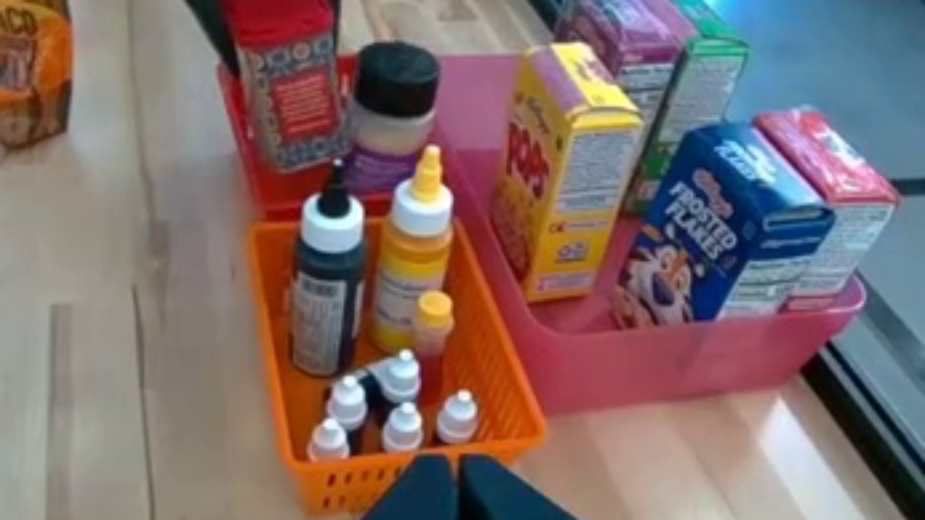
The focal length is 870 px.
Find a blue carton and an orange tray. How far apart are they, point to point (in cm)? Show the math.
Blue carton: at (734, 228), depth ≈ 39.4 cm
Orange tray: at (345, 486), depth ≈ 37.2 cm
Gap in the image plane ≈ 21.0 cm
Depth gap = 39.4 - 37.2 = 2.2 cm
Total distance = sqrt(gap in the image plane^2 + depth gap^2) = sqrt(21.0^2 + 2.2^2) = 21.1 cm
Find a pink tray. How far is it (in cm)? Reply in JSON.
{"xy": [598, 366], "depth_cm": 42.2}
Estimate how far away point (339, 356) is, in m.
0.433
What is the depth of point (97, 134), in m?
0.568
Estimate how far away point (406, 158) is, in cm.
46.1
